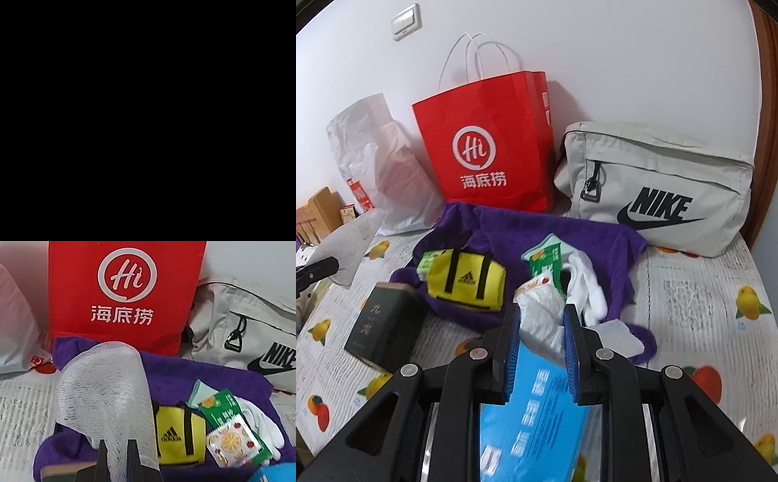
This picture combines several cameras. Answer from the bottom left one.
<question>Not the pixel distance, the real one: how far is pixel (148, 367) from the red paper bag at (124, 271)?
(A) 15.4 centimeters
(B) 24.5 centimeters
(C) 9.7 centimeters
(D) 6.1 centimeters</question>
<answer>A</answer>
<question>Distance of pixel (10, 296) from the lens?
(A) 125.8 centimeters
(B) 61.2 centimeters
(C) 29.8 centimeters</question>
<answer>C</answer>
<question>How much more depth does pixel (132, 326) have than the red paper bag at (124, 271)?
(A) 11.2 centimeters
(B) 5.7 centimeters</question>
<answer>B</answer>
